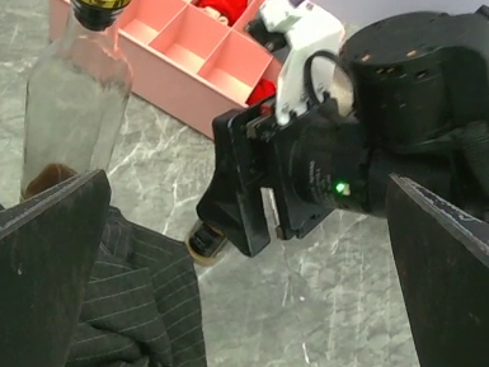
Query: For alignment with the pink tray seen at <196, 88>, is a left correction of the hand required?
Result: Yes.
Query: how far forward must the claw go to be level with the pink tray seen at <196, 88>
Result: 0.273 m.
